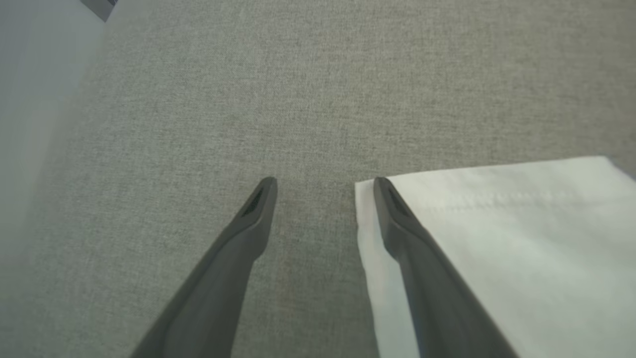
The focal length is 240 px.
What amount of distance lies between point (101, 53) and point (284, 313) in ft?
0.76

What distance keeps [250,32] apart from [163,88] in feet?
0.21

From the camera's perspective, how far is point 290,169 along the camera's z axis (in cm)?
12.0

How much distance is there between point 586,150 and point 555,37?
2.49 inches

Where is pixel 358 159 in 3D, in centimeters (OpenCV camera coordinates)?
(2.0, -0.5, 11.6)

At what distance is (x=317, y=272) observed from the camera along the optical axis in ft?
0.35

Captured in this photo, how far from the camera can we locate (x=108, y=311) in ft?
0.39

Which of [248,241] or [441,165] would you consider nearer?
[248,241]

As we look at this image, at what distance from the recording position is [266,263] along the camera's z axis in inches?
4.35

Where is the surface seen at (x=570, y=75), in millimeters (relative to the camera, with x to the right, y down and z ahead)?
(123, -47, 112)

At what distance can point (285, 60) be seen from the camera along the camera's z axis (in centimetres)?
14.0

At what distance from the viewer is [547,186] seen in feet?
0.32

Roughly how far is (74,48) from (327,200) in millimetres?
635

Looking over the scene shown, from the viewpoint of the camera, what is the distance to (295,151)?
123 millimetres

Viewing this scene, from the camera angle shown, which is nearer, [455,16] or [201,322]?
[201,322]

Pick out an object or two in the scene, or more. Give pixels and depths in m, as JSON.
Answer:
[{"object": "sleeve", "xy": [496, 238], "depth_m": 0.098}]

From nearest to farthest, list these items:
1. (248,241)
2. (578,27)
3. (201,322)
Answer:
(201,322) < (248,241) < (578,27)

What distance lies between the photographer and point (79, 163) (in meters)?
0.15
